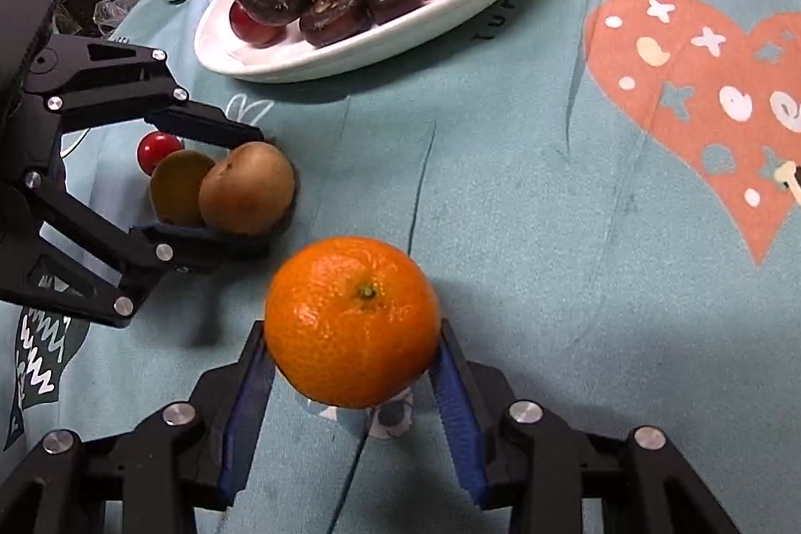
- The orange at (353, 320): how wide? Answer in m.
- 0.042 m
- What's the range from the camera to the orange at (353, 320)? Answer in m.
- 0.092 m
